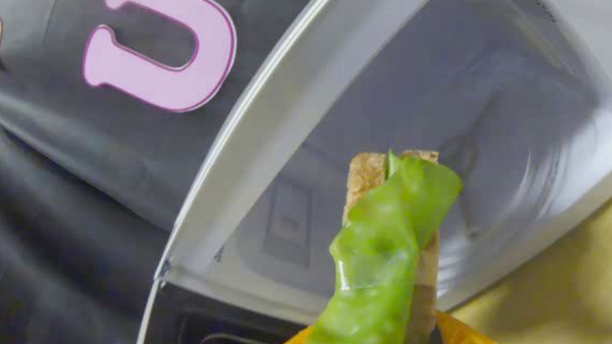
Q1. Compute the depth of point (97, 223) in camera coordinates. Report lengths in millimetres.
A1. It's about 712 mm away.

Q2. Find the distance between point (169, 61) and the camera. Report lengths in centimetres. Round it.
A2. That's 57 cm.

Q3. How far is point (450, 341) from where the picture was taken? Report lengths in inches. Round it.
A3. Estimated at 4 in.

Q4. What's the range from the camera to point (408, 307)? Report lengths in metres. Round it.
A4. Depth: 0.10 m.

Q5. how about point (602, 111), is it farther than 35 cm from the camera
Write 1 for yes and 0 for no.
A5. 0

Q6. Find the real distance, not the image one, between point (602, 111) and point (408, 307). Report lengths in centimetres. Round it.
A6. Approximately 22 cm.

